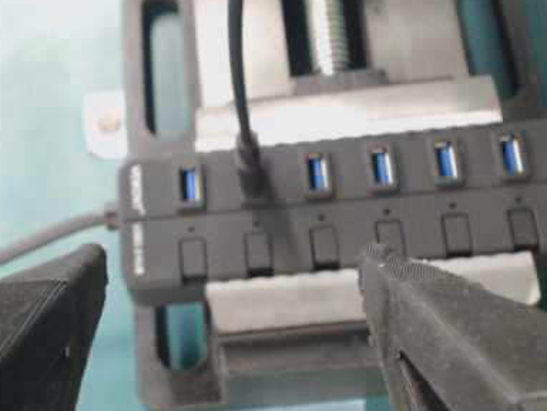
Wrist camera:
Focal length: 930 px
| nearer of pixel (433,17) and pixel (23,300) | pixel (23,300) |
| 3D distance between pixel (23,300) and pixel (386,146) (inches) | 7.8 |
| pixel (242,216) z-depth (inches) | 11.6 |
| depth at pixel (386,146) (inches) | 12.0 |
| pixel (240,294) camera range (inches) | 11.2 |
